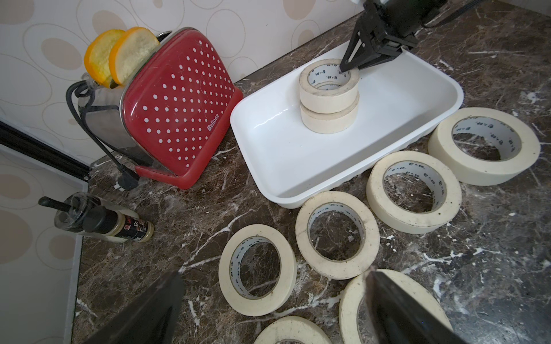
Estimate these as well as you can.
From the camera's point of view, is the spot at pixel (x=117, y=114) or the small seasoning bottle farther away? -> The small seasoning bottle
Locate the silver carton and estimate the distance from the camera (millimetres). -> No silver carton in this image
